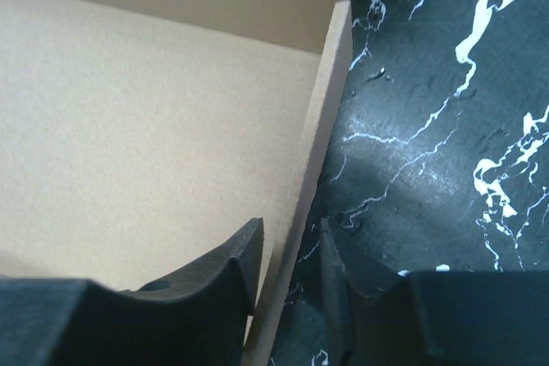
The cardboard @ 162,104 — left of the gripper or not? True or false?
true
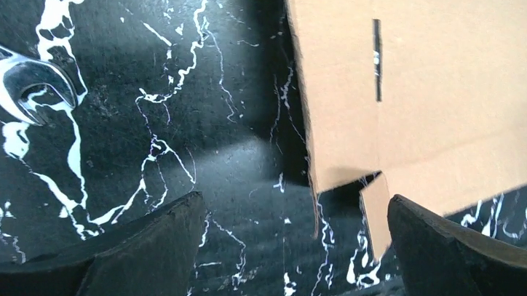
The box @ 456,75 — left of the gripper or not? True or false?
false
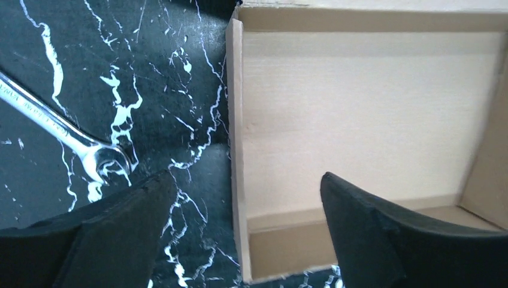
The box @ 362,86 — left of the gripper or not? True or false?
false
